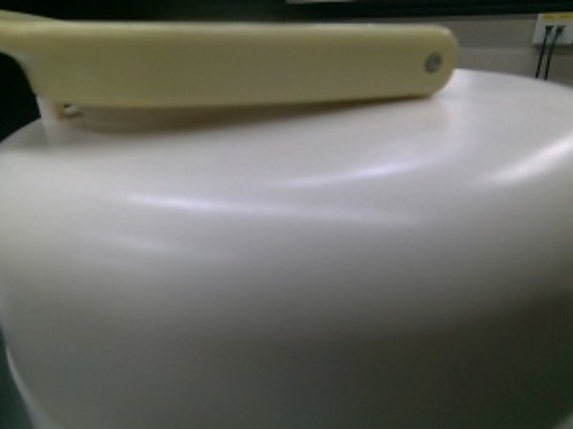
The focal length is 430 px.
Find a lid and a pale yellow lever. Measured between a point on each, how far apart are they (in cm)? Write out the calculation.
Lid: pixel (319, 267), depth ≈ 4.5 cm
Pale yellow lever: pixel (221, 61), depth ≈ 5.7 cm
Gap across the image ≈ 2.9 cm
Depth gap = 5.7 − 4.5 = 1.2 cm
Total distance = √(gap across the image² + depth gap²) = √(2.9² + 1.2²) = 3.1 cm
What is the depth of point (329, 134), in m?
0.060
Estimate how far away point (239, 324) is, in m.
0.045
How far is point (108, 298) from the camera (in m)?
0.048
